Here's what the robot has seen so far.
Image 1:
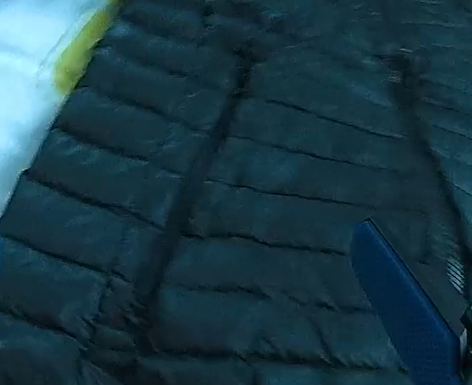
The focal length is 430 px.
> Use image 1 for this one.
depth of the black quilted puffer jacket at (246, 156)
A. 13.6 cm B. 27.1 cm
B.
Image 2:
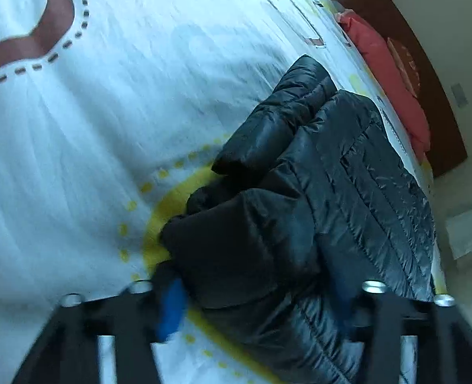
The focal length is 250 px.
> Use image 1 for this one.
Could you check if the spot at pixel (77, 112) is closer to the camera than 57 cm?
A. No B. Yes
B.
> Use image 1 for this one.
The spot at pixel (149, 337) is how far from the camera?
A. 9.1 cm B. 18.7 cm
B.
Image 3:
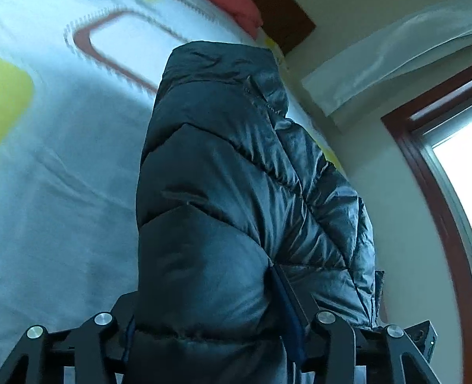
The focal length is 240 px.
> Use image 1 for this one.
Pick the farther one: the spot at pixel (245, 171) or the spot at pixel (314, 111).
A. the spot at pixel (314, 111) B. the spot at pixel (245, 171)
A.
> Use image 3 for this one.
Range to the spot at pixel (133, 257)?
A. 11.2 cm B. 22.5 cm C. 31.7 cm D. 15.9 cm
D.
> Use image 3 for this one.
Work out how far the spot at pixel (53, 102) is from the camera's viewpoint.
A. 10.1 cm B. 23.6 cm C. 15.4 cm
C.
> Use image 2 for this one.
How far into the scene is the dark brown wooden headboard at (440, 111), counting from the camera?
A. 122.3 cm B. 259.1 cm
A.
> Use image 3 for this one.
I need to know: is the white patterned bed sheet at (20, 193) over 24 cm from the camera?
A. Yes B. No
B.
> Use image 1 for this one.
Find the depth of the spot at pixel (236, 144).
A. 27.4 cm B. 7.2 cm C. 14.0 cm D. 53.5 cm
A.
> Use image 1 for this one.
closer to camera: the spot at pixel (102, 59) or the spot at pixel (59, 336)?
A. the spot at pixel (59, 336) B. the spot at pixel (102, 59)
A.
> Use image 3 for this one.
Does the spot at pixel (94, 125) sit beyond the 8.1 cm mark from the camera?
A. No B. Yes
B.
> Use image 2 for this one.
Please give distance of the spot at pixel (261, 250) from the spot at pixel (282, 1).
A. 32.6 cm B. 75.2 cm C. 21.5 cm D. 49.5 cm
D.
